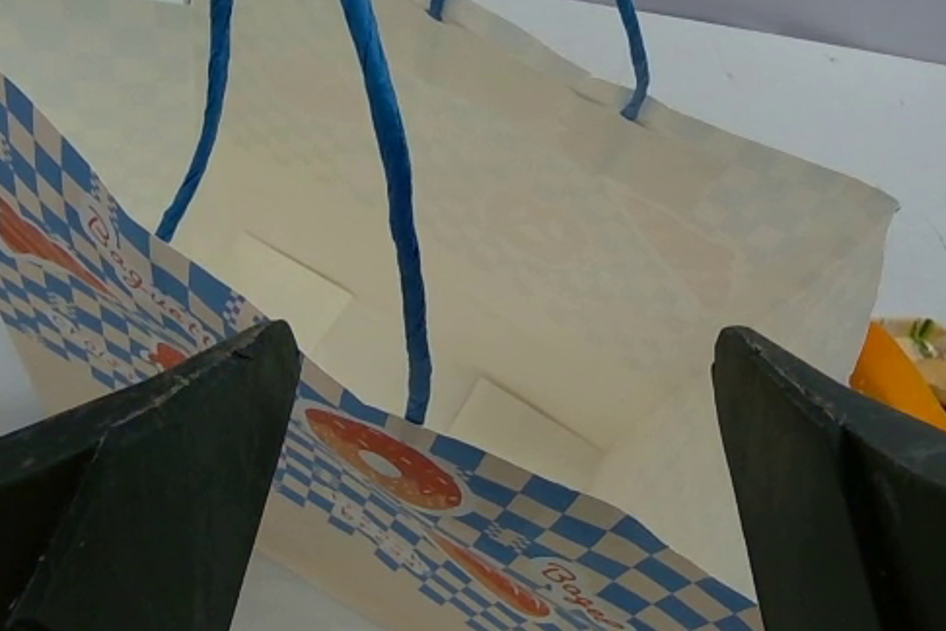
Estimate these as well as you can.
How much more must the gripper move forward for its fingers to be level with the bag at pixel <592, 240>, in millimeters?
129 millimetres.
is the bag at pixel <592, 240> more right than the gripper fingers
Yes.
